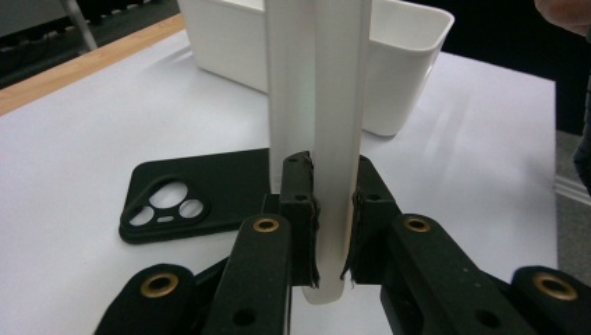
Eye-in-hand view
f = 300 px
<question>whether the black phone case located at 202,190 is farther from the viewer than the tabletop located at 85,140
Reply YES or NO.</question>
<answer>NO.</answer>
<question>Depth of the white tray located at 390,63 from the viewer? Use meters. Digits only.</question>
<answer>0.239</answer>
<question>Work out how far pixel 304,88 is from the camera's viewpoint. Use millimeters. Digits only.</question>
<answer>101</answer>
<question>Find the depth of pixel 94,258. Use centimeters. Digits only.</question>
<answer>20.7</answer>
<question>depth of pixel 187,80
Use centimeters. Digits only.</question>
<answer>36.4</answer>
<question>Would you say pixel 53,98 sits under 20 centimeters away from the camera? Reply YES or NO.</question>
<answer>NO.</answer>
